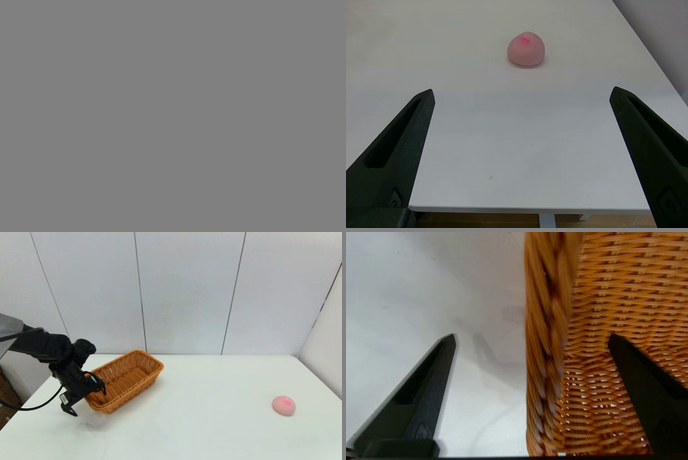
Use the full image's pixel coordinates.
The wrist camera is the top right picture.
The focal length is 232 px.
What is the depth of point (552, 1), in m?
0.573
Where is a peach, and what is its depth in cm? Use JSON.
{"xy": [526, 48], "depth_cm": 36.9}
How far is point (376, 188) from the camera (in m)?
0.066
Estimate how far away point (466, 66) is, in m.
0.395
